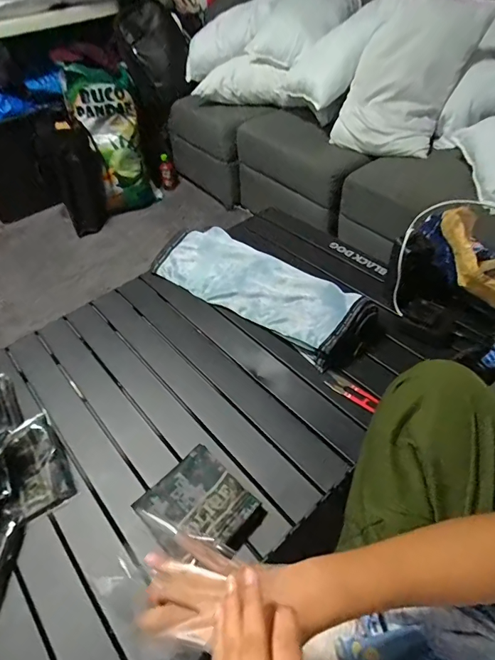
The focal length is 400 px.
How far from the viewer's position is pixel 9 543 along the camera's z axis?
1.654ft

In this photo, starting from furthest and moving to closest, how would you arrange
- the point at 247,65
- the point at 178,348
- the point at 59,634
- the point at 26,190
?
1. the point at 26,190
2. the point at 247,65
3. the point at 178,348
4. the point at 59,634

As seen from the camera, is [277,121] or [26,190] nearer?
[277,121]

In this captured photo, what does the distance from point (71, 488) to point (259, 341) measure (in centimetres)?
37.7

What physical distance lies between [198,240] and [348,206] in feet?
1.946

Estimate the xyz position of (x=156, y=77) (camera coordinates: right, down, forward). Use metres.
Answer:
(-0.389, -1.086, 1.701)

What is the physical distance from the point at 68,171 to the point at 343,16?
50.99 inches

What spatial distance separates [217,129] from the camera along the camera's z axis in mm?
1527

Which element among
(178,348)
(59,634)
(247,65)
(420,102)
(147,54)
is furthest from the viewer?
(147,54)

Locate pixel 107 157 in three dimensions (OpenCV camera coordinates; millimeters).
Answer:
(-604, -742, 1703)

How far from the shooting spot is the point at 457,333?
0.698 m

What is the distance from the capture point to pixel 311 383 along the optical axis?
657 mm

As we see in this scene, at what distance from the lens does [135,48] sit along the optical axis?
5.326 ft

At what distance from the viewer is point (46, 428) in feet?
1.946

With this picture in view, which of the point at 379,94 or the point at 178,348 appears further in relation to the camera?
the point at 379,94

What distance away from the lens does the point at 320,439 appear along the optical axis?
591mm

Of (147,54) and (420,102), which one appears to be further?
(147,54)

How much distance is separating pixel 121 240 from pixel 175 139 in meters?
0.510

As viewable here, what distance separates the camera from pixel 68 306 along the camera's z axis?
5.294 ft

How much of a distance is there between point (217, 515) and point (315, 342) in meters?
0.309

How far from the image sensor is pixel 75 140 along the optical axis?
167.3 centimetres

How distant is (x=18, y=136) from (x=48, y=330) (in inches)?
53.49

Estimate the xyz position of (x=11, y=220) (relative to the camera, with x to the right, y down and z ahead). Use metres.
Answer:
(-1.135, -0.526, 1.907)
